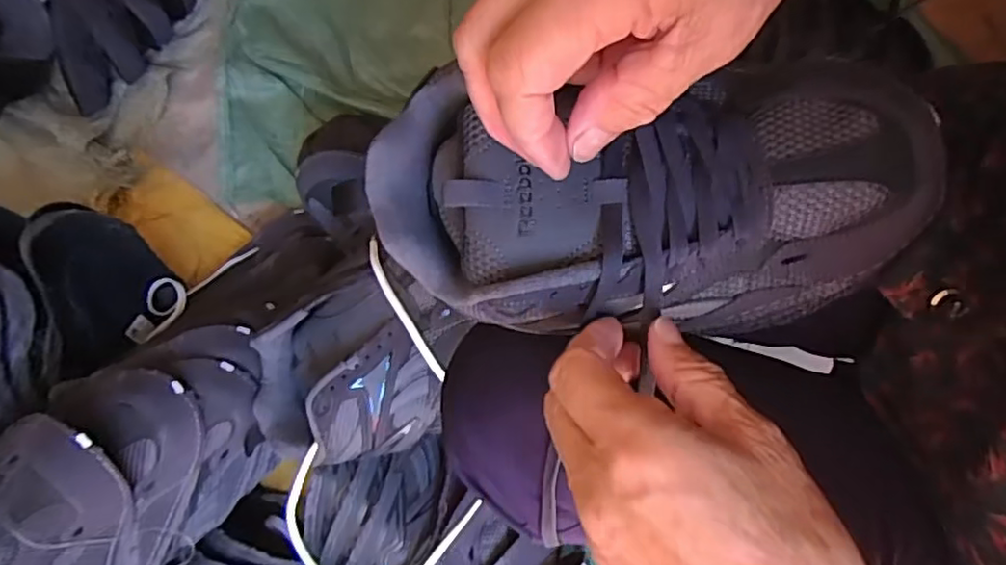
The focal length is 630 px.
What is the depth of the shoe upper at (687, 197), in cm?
27.9
